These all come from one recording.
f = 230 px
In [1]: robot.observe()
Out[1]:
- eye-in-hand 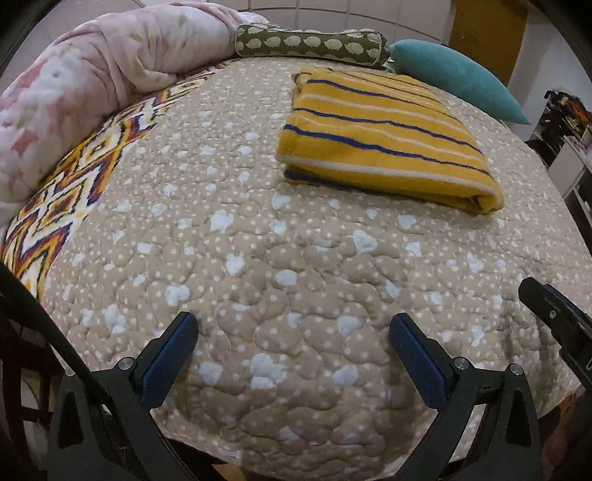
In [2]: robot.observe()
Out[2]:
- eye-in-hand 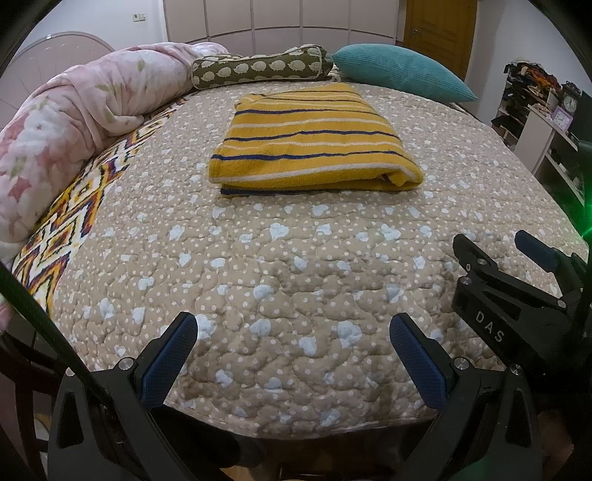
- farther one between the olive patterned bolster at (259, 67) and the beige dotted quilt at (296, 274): olive patterned bolster
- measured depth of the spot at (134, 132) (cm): 39
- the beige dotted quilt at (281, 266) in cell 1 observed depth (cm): 13
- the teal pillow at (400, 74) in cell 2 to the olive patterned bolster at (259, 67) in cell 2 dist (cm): 37
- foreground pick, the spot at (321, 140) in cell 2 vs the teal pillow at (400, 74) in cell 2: spot at (321, 140) in cell 2
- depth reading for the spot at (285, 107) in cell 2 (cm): 23
